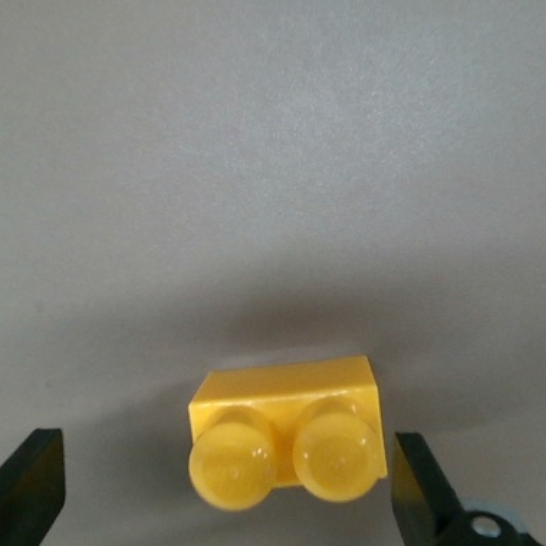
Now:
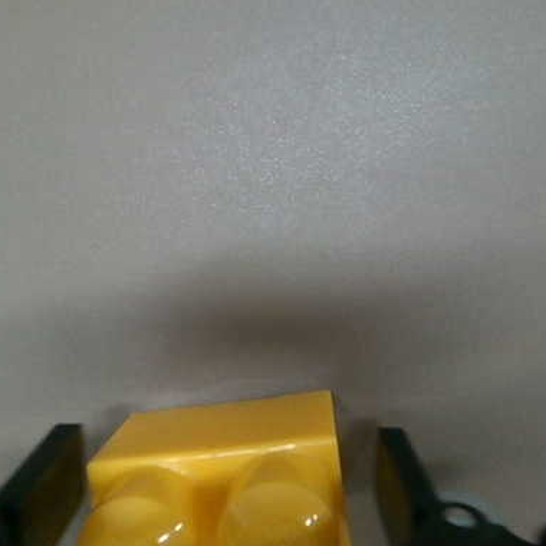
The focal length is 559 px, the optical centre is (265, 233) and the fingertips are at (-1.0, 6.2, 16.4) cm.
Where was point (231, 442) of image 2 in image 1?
[295, 390]
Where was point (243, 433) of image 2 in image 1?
[303, 383]
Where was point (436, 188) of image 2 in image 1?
[453, 198]
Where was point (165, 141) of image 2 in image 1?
[239, 157]
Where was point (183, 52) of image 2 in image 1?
[254, 86]
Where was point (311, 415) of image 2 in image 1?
[354, 372]
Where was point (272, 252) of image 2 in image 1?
[322, 246]
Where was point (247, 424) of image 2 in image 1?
[305, 378]
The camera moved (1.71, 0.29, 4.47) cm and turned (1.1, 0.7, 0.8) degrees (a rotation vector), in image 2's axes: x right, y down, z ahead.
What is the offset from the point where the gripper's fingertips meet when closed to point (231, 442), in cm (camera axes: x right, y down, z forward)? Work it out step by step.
In image 1: (295, 390)
Lens distortion: small
Corrected for the turn = (295, 390) rotated by (-1.1, -0.7, -0.8) degrees = (291, 401)
Parallax in x = 291 - 231 = 60 px
Pixels from centre = 291 - 265 = 26 px
Depth = (focal length · move right - pixels from centre · move ahead) / parallax = (559 · 1.71 - 26 · 4.47) / 60 = (955.89 - 116.22) / 60 = 839.67 / 60 = 14.0 cm
Right of the camera = (x - centre x) · depth / focal length = (231 - 265) · 14.0 / 559 = -0.9 cm
Down from the camera = (y - centre y) · depth / focal length = (442 - 233) · 14.0 / 559 = 5.2 cm
From the fingertips = (right, down, depth) - fingertips = (-0.9, 5.2, 14.0) - (-1.0, 6.2, 16.4) = (0.1, -1.0, -2.4) cm
Would the fingertips close on that exact spot? maybe
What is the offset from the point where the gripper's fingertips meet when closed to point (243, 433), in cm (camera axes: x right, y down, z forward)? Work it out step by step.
In image 1: (303, 383)
Lens distortion: small
Corrected for the turn = (303, 383) rotated by (-1.1, -0.7, -0.8) degrees = (299, 394)
Parallax in x = 299 - 243 = 56 px
Pixels from centre = 299 - 265 = 34 px
Depth = (focal length · move right - pixels from centre · move ahead) / parallax = (559 · 1.71 - 34 · 4.47) / 56 = (955.89 - 151.98) / 56 = 803.91 / 56 = 14.4 cm
Right of the camera = (x - centre x) · depth / focal length = (243 - 265) · 14.4 / 559 = -0.6 cm
Down from the camera = (y - centre y) · depth / focal length = (433 - 233) · 14.4 / 559 = 5.2 cm
From the fingertips = (right, down, depth) - fingertips = (-0.6, 5.2, 14.4) - (-1.0, 6.2, 16.4) = (0.4, -1.0, -2.0) cm
Would the fingertips close on that exact spot? maybe
